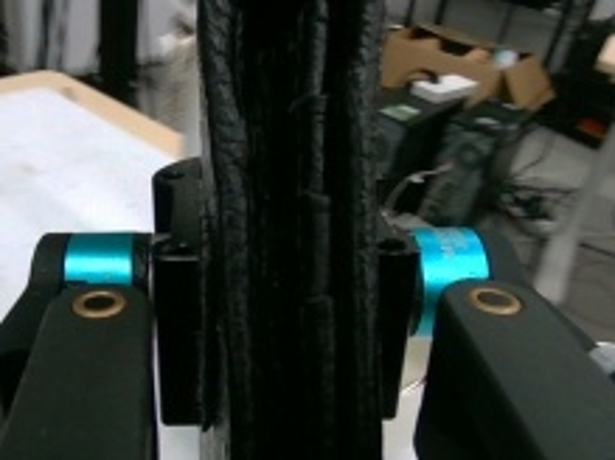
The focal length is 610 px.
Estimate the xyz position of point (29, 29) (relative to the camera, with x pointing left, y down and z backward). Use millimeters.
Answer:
(848, -617, -1769)

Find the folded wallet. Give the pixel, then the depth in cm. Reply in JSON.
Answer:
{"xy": [293, 189], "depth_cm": 7.6}

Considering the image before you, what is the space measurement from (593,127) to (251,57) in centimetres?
289.8

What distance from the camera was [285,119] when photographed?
0.254ft

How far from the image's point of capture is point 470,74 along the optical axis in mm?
2463

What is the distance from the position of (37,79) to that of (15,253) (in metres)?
0.372

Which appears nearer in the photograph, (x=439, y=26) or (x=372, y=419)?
(x=372, y=419)

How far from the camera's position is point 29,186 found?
0.508 metres

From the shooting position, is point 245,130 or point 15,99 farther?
point 15,99

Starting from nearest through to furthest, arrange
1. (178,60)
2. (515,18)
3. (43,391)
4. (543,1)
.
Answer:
(43,391), (178,60), (543,1), (515,18)

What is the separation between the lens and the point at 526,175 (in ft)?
7.557

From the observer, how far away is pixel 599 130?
2.683m

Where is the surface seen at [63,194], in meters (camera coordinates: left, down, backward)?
(0.212, -0.031, -0.507)

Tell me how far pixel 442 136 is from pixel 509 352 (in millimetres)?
1789

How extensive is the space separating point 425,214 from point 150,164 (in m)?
1.384

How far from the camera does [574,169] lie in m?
2.450

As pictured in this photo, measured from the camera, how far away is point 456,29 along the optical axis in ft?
10.418

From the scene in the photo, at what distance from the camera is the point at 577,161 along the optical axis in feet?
8.297
